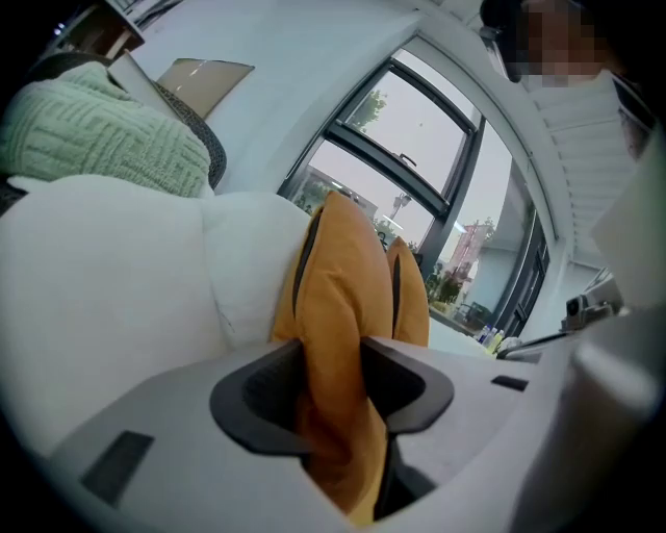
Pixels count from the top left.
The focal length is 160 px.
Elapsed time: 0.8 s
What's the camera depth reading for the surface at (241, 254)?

15.2 cm

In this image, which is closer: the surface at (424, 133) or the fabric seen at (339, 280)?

The fabric seen at (339, 280)

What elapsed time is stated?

0.8 s

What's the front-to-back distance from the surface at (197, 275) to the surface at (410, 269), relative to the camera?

17.3 cm

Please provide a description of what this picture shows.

A fisheye view shows a gripper with dark fingertips around an orange cushion, with white upholstered seating, a green textured item and large dark-framed windows in the room beyond.

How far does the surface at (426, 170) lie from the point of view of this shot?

82.5 cm

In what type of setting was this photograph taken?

Indoors, in a room with windows

